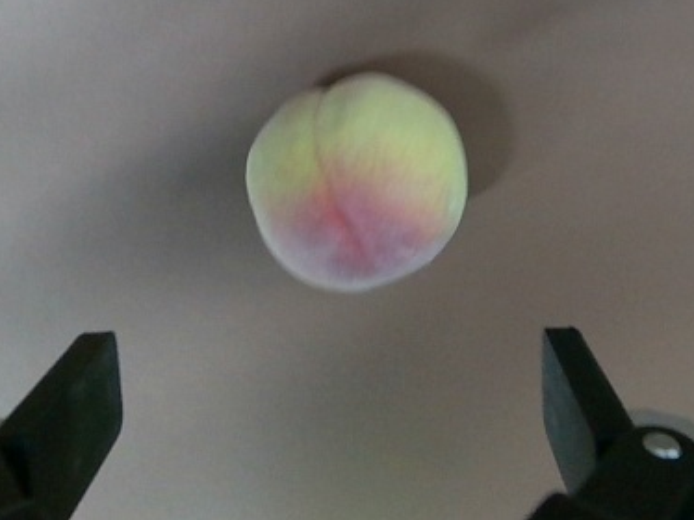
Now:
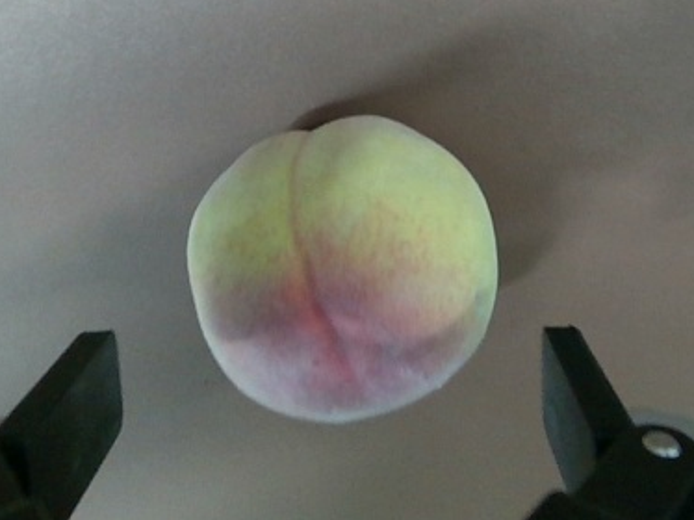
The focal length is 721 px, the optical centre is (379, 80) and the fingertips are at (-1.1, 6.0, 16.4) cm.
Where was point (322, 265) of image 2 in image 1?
[338, 180]
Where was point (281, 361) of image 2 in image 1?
[314, 244]
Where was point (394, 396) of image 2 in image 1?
[395, 267]
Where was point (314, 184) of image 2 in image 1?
[330, 127]
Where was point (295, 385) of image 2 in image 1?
[325, 261]
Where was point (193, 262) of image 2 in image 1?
[251, 184]
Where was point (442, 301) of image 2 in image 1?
[423, 199]
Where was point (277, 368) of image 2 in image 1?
[312, 249]
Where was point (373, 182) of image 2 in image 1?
[370, 123]
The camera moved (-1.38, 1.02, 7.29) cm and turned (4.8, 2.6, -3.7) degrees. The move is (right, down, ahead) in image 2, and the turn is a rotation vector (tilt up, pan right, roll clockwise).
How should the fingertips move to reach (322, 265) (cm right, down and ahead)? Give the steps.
Same point in image 1: (338, 180)
Lens distortion: small
Corrected for the turn = (338, 180) rotated by (-4.8, -2.6, 3.7) degrees = (296, 239)
Disparity in x = 296 − 322 = -26 px
Pixels from centre = 296 − 379 = -83 px
Depth = (focal length × move right − pixels from centre × move ahead) / disparity = (721 × (-1.38) − (-83) × 7.29) / (-26) = (-994.98 − (-605.07)) / (-26) = -389.91 / (-26) = 15.0 cm
Right of the camera = (x − centre x) × depth / focal length = (322 − 379) × 15.0 / 721 = -1.2 cm
Down from the camera = (y − centre y) × depth / focal length = (265 − 80) × 15.0 / 721 = 3.8 cm
From the fingertips = (right, down, depth) − fingertips = (-1.2, 3.8, 15.0) − (-1.1, 6.0, 16.4) = (-0.1, -2.2, -1.4) cm
Between the fingers? no
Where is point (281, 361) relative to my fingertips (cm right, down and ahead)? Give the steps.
Same point in image 1: (314, 244)
Lens distortion: small
Corrected for the turn = (314, 244) rotated by (-4.8, -2.6, 3.7) degrees = (266, 304)
Disparity in y = 304 − 361 = -57 px
Pixels from centre = 304 − 80 = 224 px
Depth = (focal length × move down − pixels from centre × move ahead) / disparity = (721 × 1.02 − 224 × 7.29) / (-57) = (735.42 − 1632.96) / (-57) = -897.54 / (-57) = 15.7 cm
Right of the camera = (x − centre x) × depth / focal length = (281 − 379) × 15.7 / 721 = -2.1 cm
Down from the camera = (y − centre y) × depth / focal length = (361 − 80) × 15.7 / 721 = 6.1 cm
From the fingertips = (right, down, depth) − fingertips = (-2.1, 6.1, 15.7) − (-1.1, 6.0, 16.4) = (-1.0, 0.1, -0.7) cm
Between the fingers? yes
